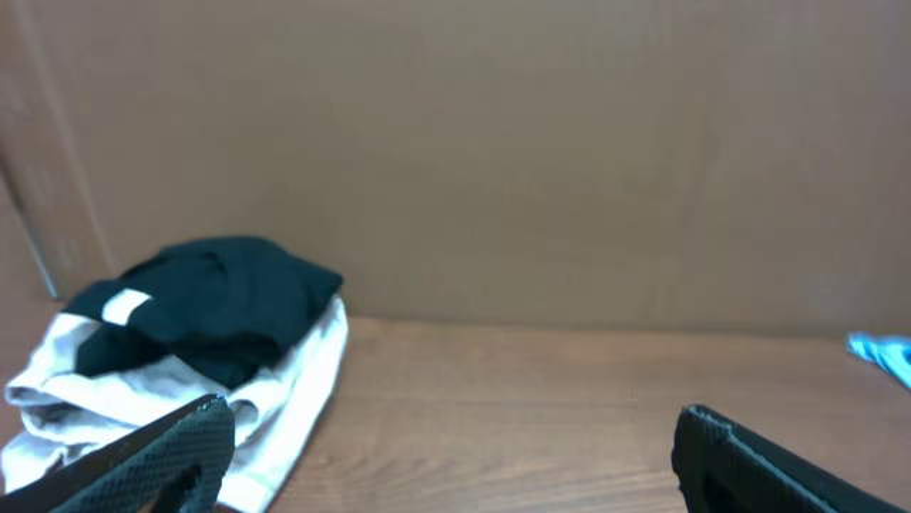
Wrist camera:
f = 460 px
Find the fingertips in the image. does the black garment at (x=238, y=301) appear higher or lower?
Higher.
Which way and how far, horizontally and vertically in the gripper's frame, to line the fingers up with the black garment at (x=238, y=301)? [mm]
Left by 211 mm / down by 162 mm.
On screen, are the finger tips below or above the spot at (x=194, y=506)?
Above.
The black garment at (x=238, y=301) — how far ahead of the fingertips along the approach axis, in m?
0.311 m.
